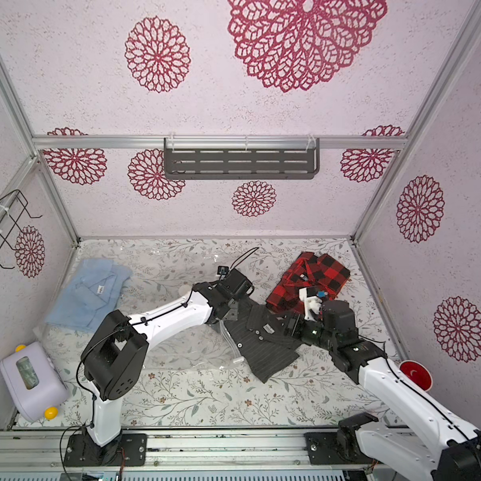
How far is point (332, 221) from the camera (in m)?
1.228
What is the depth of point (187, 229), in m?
1.256
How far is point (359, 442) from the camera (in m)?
0.636
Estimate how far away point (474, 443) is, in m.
0.431
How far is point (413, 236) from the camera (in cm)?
96.4
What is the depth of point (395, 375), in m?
0.537
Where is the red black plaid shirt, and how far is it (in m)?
(324, 269), 1.089 m
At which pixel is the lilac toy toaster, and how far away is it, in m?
(35, 387), 0.756 m
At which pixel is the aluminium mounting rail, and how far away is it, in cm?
(193, 452), 76.6 cm
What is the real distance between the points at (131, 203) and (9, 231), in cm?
44.7
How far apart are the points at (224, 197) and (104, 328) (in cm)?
77.0
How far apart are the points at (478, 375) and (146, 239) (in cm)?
111.0
